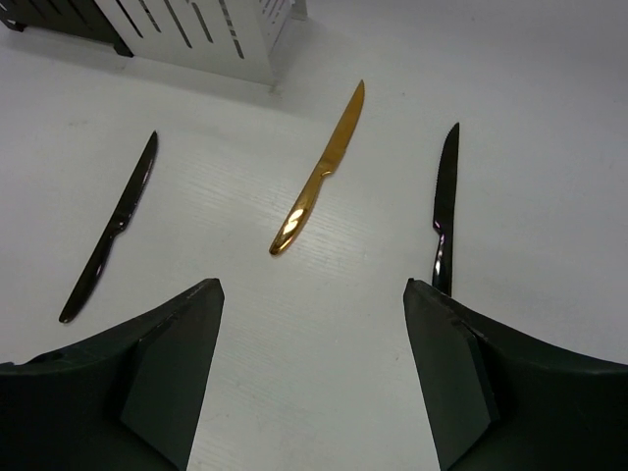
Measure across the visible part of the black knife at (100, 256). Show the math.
Actual size: about 19.9 cm
Edge pixels: (67, 322), (157, 144)
Size in pixels = sqrt((157 - 67)^2 + (322 - 144)^2) = 199 px
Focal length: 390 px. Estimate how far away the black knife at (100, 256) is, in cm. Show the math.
Distance = focal length * actual size / size in pixels = 390 * 19.9 / 199 = 39.0 cm
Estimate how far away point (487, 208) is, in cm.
36.3
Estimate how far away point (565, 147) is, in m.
0.376
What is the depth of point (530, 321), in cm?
32.8
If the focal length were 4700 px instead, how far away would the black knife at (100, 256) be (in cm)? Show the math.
Distance = focal length * actual size / size in pixels = 4700 * 19.9 / 199 = 470.0 cm
